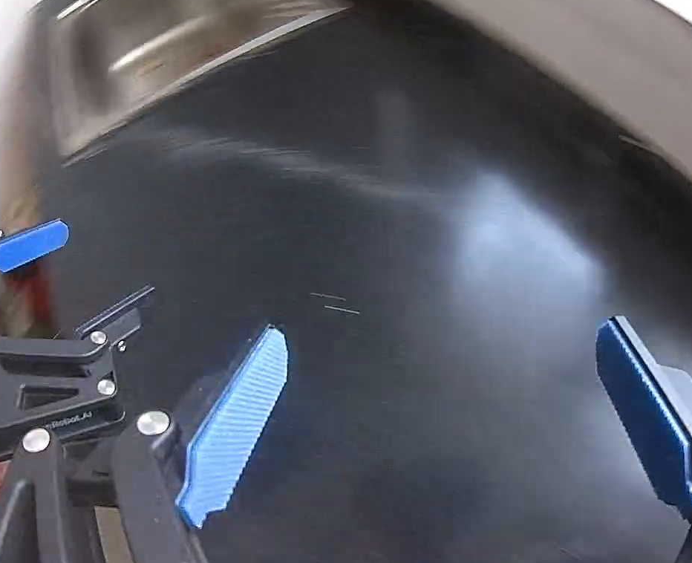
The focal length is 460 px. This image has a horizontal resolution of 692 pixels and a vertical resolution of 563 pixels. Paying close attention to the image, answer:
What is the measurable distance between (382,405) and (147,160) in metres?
0.342

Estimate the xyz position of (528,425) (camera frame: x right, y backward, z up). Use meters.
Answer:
(0.121, -0.289, -0.104)

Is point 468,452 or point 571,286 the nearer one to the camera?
point 468,452

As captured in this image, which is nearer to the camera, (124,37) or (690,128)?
(690,128)

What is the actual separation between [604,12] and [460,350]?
0.299m

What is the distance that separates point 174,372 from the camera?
0.341 metres

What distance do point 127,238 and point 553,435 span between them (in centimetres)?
39.7

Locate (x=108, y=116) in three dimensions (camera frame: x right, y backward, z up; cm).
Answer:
(-30.5, -48.5, 18.5)

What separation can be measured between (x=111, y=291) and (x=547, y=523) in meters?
0.394

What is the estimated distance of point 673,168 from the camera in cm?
31.3

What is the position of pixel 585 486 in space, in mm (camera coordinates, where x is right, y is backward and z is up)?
(155, -263, -150)

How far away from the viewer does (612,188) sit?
1.172 ft

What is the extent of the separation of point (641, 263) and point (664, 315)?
5.0cm

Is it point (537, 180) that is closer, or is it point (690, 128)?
point (690, 128)

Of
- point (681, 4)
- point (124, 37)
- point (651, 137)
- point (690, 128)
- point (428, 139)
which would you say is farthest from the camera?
point (124, 37)

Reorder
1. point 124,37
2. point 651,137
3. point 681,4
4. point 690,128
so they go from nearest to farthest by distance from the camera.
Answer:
1. point 681,4
2. point 690,128
3. point 651,137
4. point 124,37

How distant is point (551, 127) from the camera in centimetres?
39.6

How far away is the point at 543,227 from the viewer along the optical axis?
351 mm

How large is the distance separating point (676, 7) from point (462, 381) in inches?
12.60

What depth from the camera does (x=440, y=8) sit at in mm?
447

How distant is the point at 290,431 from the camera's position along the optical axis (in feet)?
1.025

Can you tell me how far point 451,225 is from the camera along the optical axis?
364 millimetres

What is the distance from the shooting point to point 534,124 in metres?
0.399
